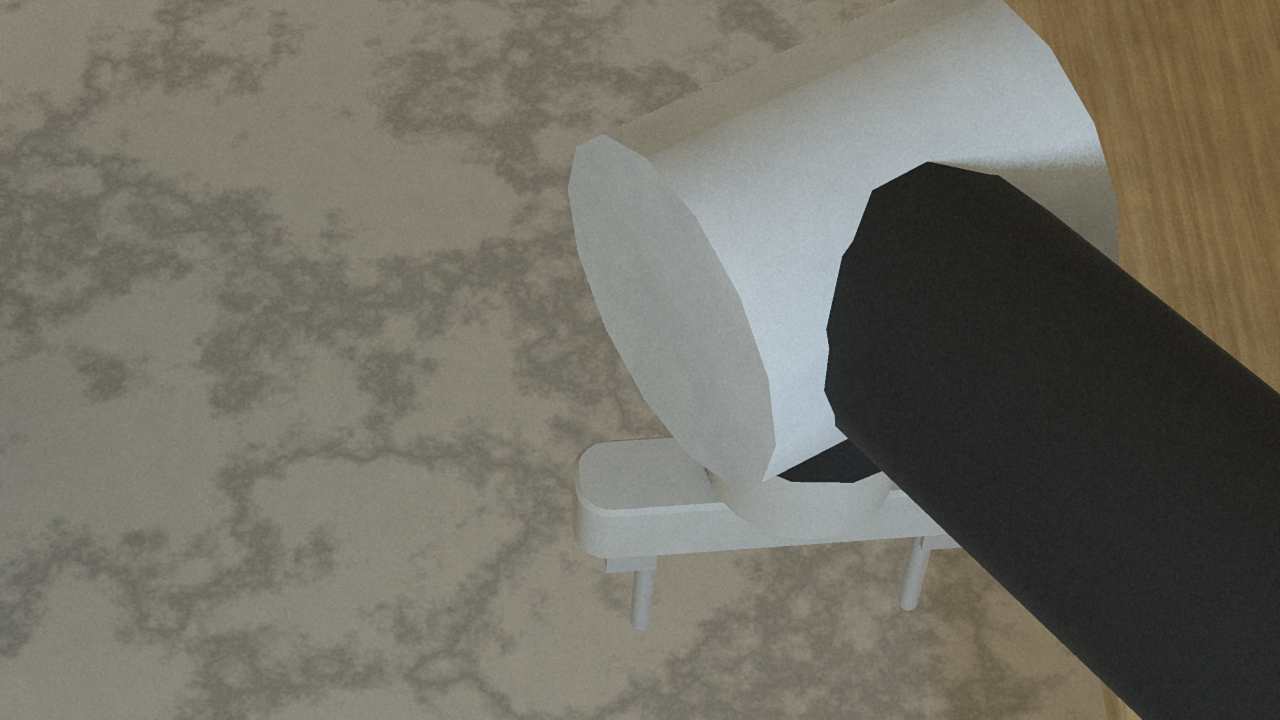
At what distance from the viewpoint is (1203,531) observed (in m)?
0.66

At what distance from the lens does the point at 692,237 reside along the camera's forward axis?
751 mm

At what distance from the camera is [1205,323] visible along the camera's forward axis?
1.31 meters

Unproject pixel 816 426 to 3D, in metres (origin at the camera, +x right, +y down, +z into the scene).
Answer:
(0.047, 0.018, 0.768)

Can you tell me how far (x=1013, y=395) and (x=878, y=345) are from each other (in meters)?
0.05

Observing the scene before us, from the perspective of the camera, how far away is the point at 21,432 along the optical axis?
2.05m

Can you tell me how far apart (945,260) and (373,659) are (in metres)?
1.25

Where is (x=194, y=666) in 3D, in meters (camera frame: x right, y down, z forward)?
(-0.300, 0.206, 1.929)

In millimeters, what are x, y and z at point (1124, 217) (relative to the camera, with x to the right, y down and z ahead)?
(228, -67, 1347)

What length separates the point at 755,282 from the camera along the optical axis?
29.20 inches

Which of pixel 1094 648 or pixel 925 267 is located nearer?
pixel 1094 648

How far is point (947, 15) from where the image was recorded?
790mm

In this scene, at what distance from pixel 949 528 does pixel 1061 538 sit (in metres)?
0.06

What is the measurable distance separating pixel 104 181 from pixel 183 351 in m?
0.18

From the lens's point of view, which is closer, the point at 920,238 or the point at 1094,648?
the point at 1094,648

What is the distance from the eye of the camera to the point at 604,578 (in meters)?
1.97

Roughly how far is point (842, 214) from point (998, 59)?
0.220 ft

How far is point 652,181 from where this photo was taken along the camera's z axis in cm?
75.8

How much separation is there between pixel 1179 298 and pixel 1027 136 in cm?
56.3

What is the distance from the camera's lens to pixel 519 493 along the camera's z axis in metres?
2.02
